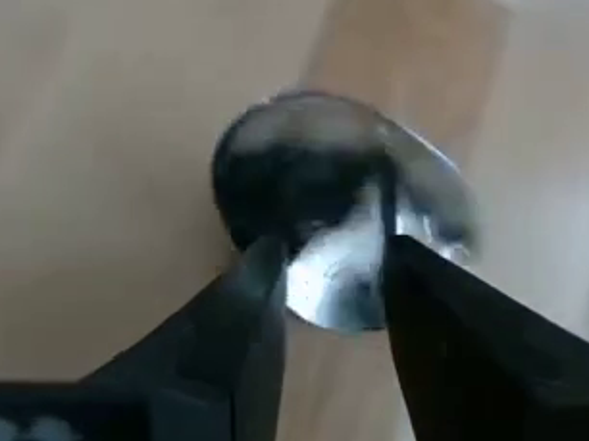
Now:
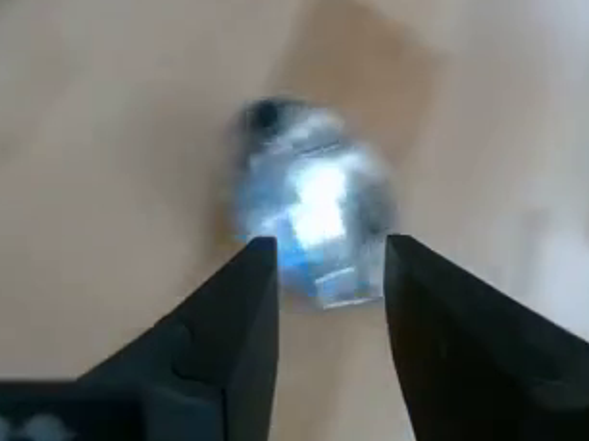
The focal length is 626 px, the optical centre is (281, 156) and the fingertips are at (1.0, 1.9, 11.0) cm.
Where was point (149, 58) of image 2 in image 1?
[165, 16]
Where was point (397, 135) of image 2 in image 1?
[462, 102]
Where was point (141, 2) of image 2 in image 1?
out of view
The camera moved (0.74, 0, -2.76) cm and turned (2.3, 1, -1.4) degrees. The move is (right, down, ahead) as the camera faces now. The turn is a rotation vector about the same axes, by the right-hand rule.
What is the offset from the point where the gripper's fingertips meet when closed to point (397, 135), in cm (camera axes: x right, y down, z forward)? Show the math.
Same point in image 1: (462, 102)
Lens distortion: small
Corrected for the turn = (462, 102) rotated by (-2.3, -1, 1.4) degrees = (451, 132)
Disparity in x = 451 - 397 = 54 px
Pixels from centre = 451 - 281 = 170 px
Depth = (focal length × move right - pixels from centre × move ahead) / disparity = (626 × 0.74 - 170 × (-2.76)) / 54 = (463.24 - (-469.2)) / 54 = 932.44 / 54 = 17.3 cm
Right of the camera = (x - centre x) × depth / focal length = (397 - 281) × 17.3 / 626 = 3.2 cm
Down from the camera = (y - centre y) × depth / focal length = (135 - 156) × 17.3 / 626 = -0.6 cm
Offset = (right, down, depth) - fingertips = (3.2, -0.6, 17.3) - (1.0, 1.9, 11.0) = (2.2, -2.5, 6.3) cm
If I closed now, would that point be between the fingertips? no
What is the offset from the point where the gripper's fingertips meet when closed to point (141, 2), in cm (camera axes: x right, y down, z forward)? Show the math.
Same point in image 1: out of view, so can't triangulate
Depth ≈ 14.9 cm
Right of the camera = (x - centre x) × depth / focal length = (141 - 281) × 14.9 / 626 = -3.3 cm
Down from the camera = (y - centre y) × depth / focal length = (2 - 156) × 14.9 / 626 = -3.7 cm
Offset = (right, down, depth) - fingertips = (-3.3, -3.7, 14.9) - (1.0, 1.9, 11.0) = (-4.3, -5.6, 3.9) cm
If I closed now, would that point be between the fingertips? no
